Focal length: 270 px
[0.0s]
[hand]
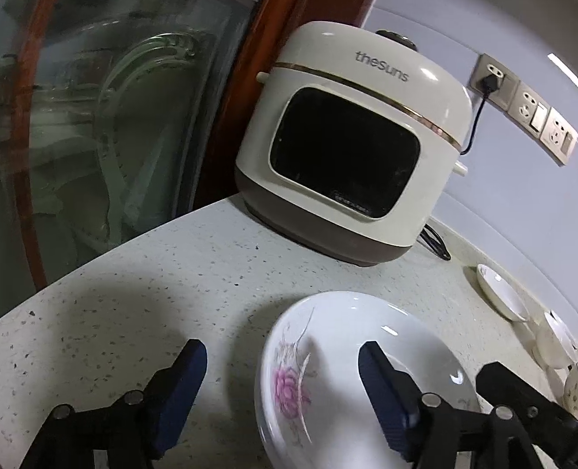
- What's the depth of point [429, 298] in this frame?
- 0.282 m
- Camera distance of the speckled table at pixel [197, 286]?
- 0.171 m
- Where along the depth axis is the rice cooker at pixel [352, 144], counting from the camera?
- 0.197 m
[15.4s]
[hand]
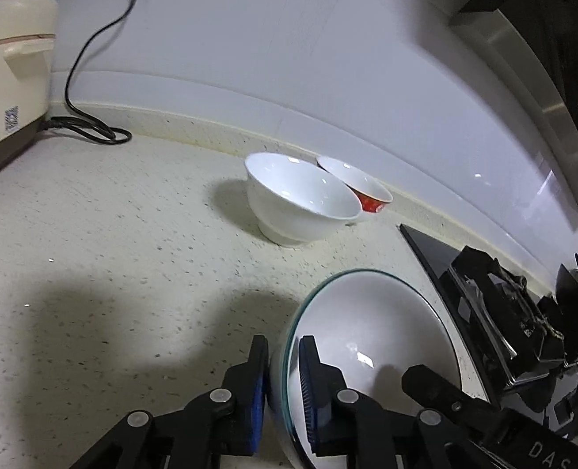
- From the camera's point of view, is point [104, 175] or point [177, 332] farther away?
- point [104, 175]
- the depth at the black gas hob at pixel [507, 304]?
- 0.267 m
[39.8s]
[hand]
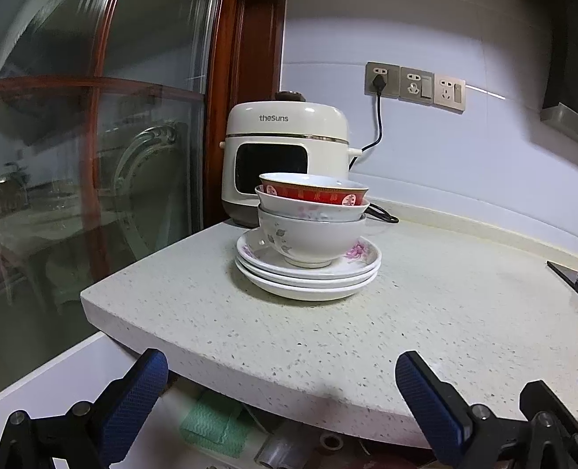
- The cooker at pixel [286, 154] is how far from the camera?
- 0.388 m
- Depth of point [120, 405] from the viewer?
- 0.060 m
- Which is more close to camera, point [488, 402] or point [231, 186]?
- point [488, 402]
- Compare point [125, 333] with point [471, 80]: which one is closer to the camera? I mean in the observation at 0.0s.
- point [125, 333]
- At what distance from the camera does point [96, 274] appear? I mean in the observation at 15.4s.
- 0.146 m
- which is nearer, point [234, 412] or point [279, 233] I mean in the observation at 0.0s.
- point [234, 412]
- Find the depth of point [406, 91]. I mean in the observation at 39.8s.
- 0.559 m
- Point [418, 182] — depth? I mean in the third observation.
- 0.616 m
